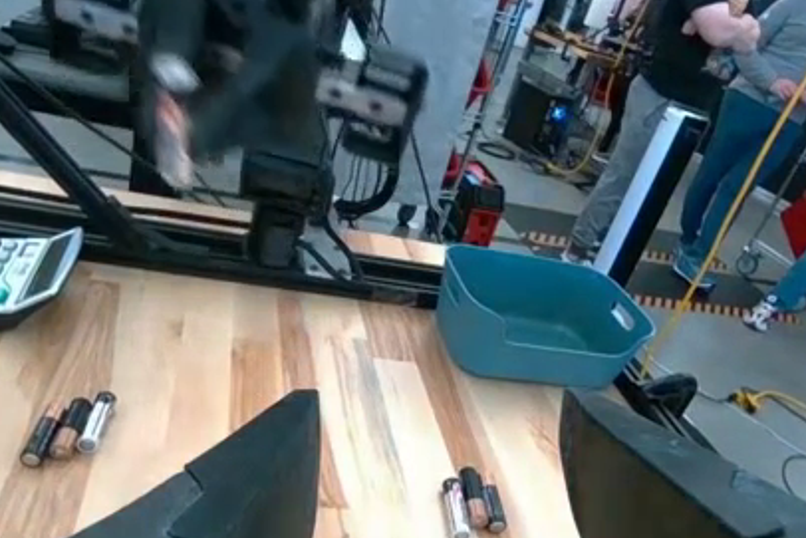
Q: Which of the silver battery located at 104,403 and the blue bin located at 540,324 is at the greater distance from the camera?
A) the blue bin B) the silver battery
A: A) the blue bin
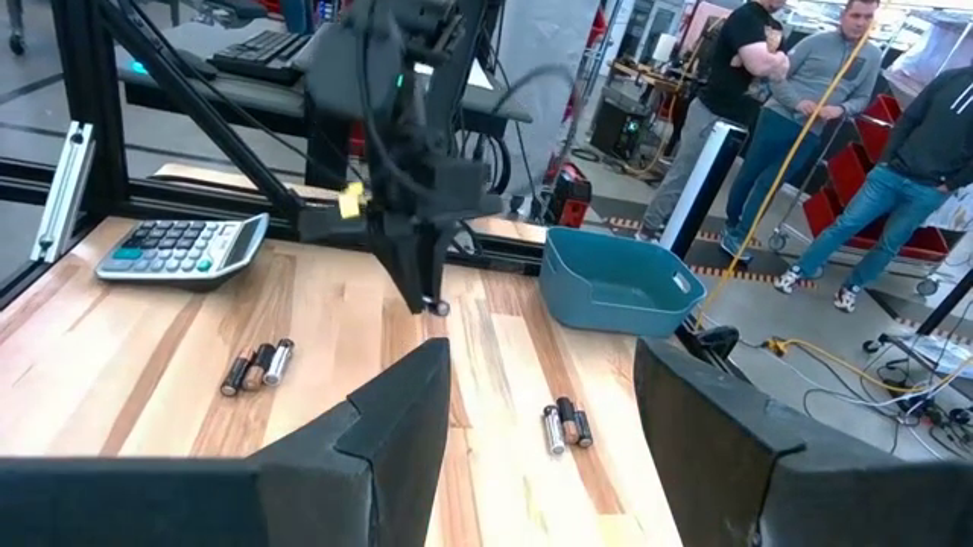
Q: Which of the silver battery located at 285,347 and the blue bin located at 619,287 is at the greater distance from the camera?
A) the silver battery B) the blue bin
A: B) the blue bin
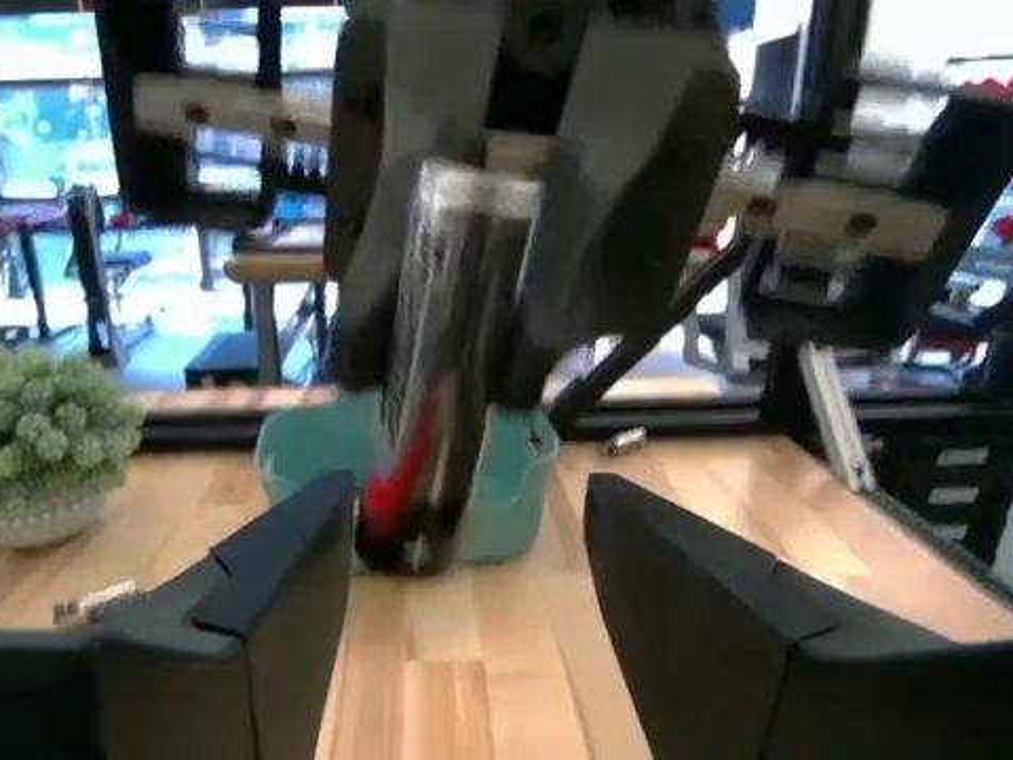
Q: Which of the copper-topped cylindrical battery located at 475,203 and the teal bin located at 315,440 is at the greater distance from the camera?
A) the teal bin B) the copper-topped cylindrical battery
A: A) the teal bin
